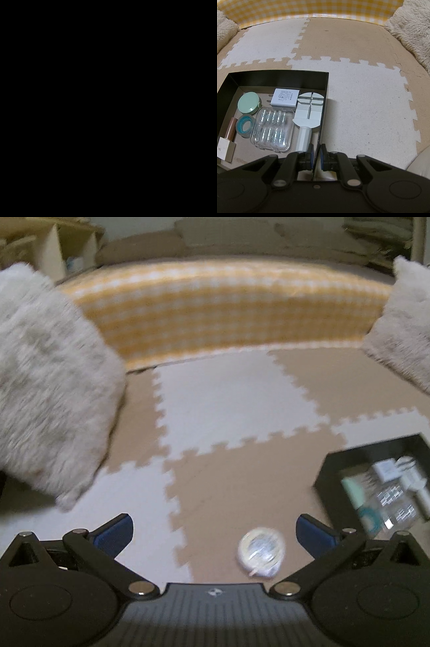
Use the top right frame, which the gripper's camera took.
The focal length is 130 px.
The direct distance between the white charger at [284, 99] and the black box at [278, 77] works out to 4.0 cm.
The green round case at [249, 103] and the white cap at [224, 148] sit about 10.0 cm from each other.
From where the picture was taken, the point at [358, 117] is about 21.7 cm away.
